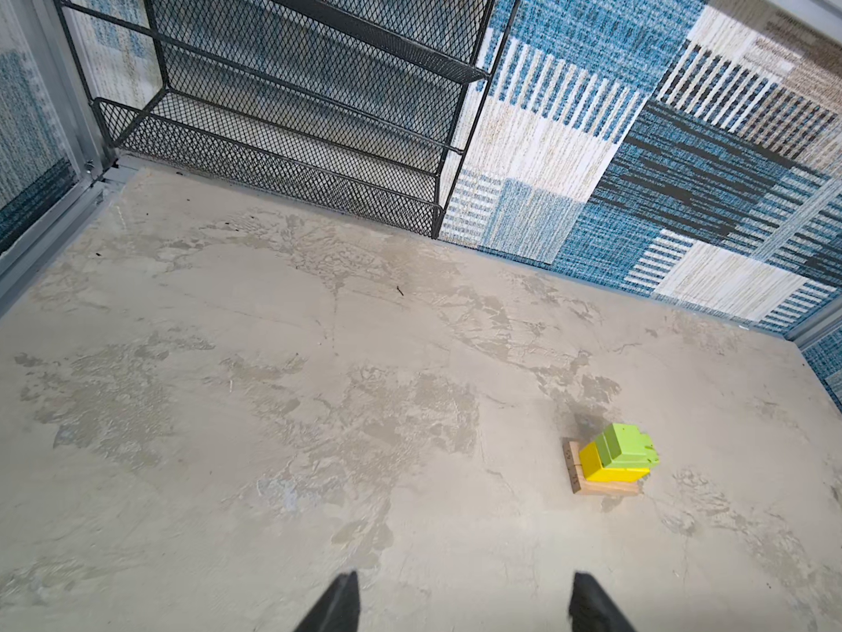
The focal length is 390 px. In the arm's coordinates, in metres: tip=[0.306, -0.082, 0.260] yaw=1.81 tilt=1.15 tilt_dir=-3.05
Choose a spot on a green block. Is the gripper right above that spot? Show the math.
Green block: pixel (628, 445)
Where the gripper would land: (351, 627)
Offset right in the picture ≈ 0.230 m
Offset up in the picture ≈ 0.131 m
Picture right, in the arm's axes = (cos(yaw), sin(yaw)) = (cos(1.81), sin(1.81)) = (-0.237, 0.972)
Picture up, in the arm's axes = (-sin(yaw), cos(yaw)) = (-0.972, -0.237)
Move = offset right × picture right + offset up × picture up = 0.230 × (-0.237, 0.972) + 0.131 × (-0.972, -0.237) = (-0.182, 0.193) m
Goal = tip + move = (0.306, -0.082) + (-0.182, 0.193) = (0.124, 0.111) m
Distance to move = √((-0.182)² + 0.193²) = 0.265 m
Lined up (within 0.02 m)? 0.265 ≥ 0.02, so no
